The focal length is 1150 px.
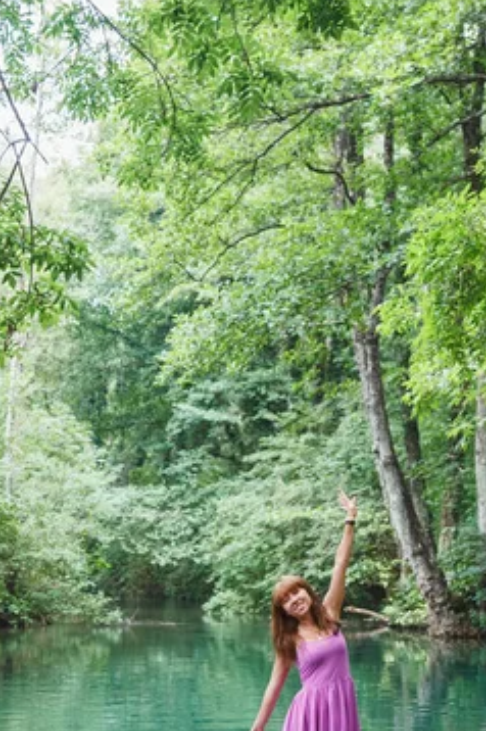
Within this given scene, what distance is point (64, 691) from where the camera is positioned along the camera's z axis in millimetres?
14417

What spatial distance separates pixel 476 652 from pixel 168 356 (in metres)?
7.07

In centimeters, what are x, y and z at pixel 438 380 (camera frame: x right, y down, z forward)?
(224, 18, 1308)

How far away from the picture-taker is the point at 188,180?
53.4 ft

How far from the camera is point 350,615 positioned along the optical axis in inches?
1048

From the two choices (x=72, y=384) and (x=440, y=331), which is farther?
(x=72, y=384)

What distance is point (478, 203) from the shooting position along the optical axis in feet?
35.2

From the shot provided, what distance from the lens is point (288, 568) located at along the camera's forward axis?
27027 mm

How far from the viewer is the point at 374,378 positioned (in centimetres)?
2128

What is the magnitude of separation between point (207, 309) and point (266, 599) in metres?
12.8

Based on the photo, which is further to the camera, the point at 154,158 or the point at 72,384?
the point at 72,384

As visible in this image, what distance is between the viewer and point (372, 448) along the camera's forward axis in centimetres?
2331

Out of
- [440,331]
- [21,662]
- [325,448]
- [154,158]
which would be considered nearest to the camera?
[154,158]

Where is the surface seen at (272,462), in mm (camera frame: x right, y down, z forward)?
(824, 2685, 31791)

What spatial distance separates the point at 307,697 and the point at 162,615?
86.5 feet

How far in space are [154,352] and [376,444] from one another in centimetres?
1907

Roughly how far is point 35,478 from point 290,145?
1117 centimetres

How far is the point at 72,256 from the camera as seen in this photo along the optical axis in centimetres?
668

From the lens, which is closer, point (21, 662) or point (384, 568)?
point (21, 662)

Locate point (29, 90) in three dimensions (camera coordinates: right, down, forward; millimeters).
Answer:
(-1377, -1775, 7445)

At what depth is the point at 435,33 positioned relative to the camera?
1345 centimetres

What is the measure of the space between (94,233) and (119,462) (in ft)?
26.2

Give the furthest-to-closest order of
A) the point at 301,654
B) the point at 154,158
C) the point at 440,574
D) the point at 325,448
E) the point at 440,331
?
1. the point at 325,448
2. the point at 440,574
3. the point at 440,331
4. the point at 154,158
5. the point at 301,654
